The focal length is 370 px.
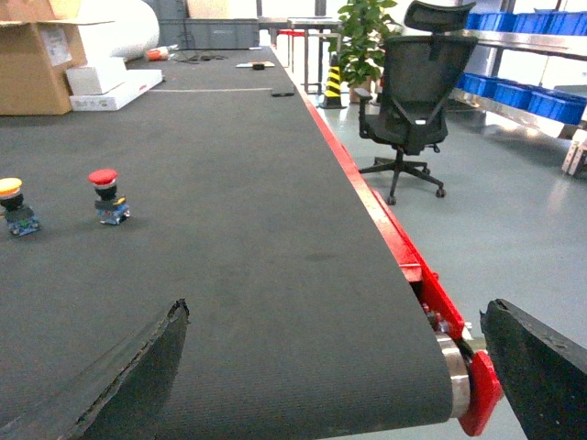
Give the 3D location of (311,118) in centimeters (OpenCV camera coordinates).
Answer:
(3.2, -32.7, 110.1)

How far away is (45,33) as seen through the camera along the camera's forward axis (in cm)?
103.9

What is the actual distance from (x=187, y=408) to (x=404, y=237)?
36.7cm

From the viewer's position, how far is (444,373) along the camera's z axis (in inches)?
14.16

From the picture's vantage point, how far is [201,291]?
434mm

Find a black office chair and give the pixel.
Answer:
(413, 87)

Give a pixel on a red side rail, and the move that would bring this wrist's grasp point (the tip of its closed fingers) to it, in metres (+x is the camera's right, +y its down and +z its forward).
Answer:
(385, 234), offset (0.119, -0.014, 0.455)

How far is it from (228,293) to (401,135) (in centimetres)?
200.0

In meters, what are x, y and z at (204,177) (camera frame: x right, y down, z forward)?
(-0.193, -0.102, 0.737)

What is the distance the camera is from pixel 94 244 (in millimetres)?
517

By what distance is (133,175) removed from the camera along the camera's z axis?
28.95 inches

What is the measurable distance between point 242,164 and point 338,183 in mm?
219

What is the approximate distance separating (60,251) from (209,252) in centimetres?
20.2

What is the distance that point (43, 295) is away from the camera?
0.43 meters

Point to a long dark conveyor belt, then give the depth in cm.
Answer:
[230,238], 53.6 cm

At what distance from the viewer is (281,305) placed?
0.42 m

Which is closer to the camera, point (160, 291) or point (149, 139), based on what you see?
point (160, 291)

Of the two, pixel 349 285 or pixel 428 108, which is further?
pixel 428 108

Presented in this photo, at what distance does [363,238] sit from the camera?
54.1 cm

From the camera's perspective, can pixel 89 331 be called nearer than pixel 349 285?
Yes
